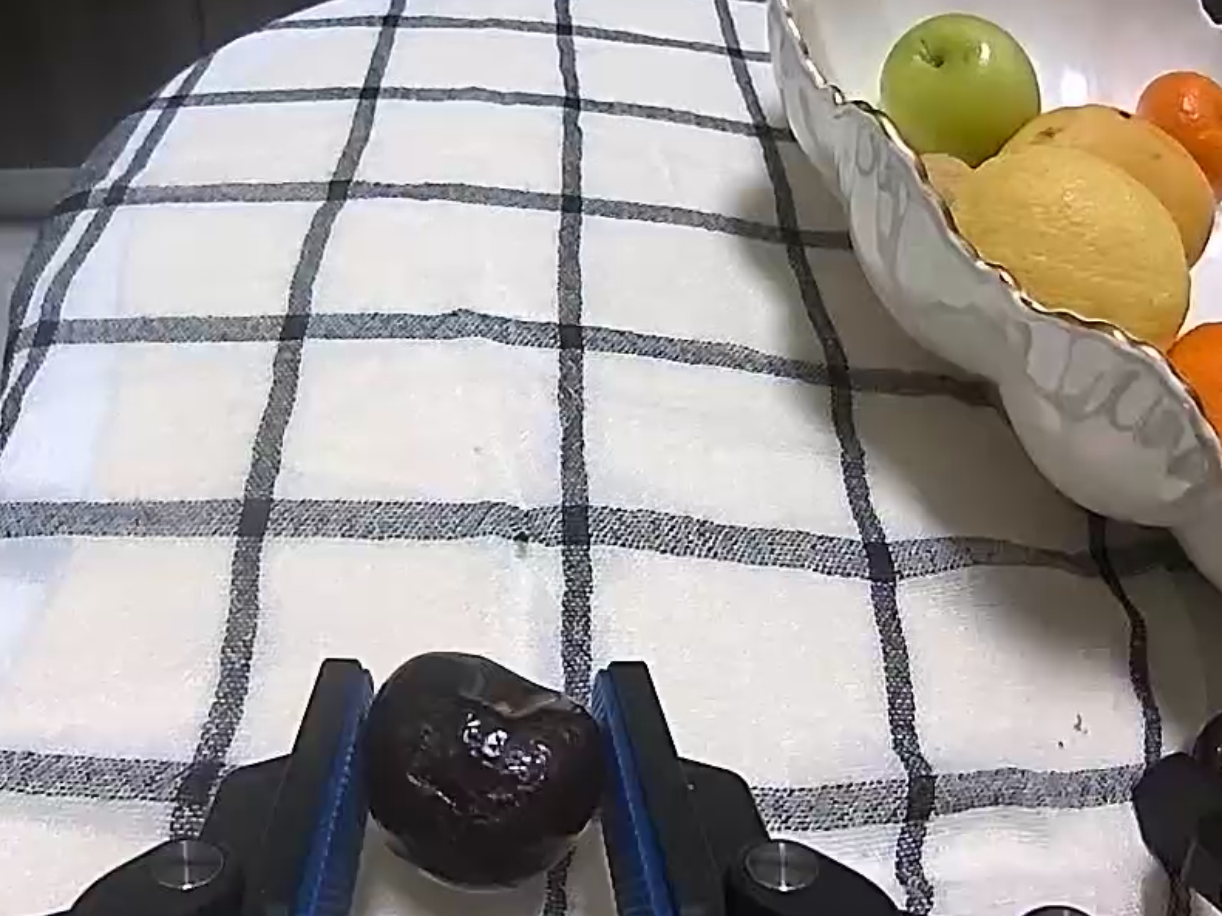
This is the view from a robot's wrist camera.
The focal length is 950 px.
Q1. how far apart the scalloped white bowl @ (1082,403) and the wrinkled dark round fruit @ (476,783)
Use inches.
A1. 4.6 in

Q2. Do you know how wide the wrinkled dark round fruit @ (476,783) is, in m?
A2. 0.029 m

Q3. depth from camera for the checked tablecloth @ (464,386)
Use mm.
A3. 201 mm

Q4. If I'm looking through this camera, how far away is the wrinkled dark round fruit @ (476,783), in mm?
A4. 104 mm

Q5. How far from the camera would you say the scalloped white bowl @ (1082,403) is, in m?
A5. 0.137 m

